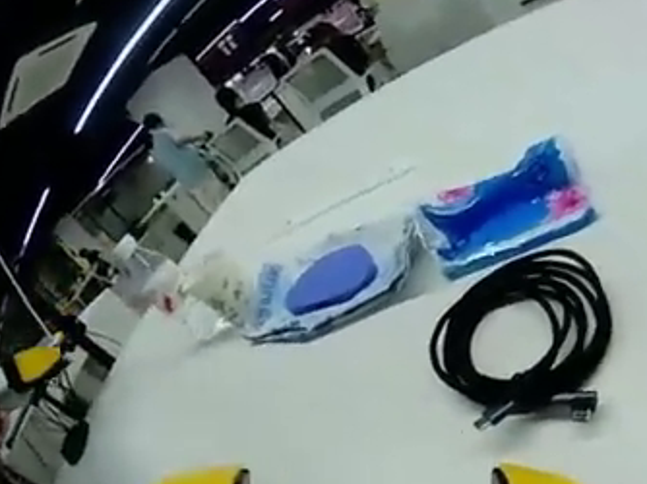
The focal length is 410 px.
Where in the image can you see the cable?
[527,343]

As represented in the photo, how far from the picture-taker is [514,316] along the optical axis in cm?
23.3

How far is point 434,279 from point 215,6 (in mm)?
5749

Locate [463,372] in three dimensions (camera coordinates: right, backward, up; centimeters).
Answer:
(8.0, -21.5, -7.4)

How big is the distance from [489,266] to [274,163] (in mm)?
963

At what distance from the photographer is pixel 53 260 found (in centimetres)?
475.5

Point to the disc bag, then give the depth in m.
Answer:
(336,275), 0.399 m

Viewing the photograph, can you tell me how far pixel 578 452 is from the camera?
143mm

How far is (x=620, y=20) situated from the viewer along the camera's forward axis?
1.498ft

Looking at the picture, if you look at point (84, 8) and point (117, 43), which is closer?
point (84, 8)

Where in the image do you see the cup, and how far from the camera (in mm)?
(221, 287), 465 mm

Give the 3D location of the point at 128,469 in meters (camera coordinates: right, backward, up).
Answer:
(-0.257, -0.417, -0.279)

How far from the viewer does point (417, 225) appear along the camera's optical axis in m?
0.335

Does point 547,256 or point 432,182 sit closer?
point 547,256

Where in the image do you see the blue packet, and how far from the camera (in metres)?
[510, 204], 0.298 metres

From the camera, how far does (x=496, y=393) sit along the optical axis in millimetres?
190

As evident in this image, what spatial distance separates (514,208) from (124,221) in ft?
18.774

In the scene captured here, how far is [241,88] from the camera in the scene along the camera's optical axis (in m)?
3.500

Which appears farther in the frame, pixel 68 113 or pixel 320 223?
pixel 68 113

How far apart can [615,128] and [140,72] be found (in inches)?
233.65

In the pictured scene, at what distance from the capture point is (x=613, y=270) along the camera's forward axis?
20.2cm
